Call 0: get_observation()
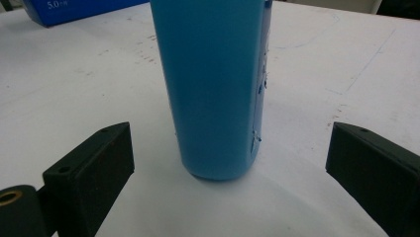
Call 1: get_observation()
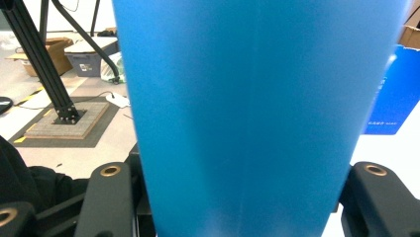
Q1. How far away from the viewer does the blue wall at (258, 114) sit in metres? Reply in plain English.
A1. Around 0.050 m.

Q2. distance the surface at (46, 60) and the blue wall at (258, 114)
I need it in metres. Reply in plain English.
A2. Straight line: 1.709 m.

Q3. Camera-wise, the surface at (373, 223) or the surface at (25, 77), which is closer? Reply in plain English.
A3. Closer: the surface at (373, 223)

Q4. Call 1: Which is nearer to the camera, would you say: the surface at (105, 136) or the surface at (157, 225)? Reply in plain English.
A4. The surface at (157, 225) is closest.

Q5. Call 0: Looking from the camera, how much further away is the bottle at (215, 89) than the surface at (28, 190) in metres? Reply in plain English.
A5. 0.028 m.

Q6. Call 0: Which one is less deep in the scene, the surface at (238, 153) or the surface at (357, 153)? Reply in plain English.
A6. The surface at (357, 153), by the look of it.

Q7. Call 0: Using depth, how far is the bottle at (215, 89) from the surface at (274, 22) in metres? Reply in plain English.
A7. Roughly 0.302 m in a straight line.

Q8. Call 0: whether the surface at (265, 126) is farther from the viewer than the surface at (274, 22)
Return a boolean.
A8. False

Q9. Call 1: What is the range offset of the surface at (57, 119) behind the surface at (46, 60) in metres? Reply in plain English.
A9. Estimated 0.265 m.

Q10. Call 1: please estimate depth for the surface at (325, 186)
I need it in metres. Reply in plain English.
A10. 0.064 m.

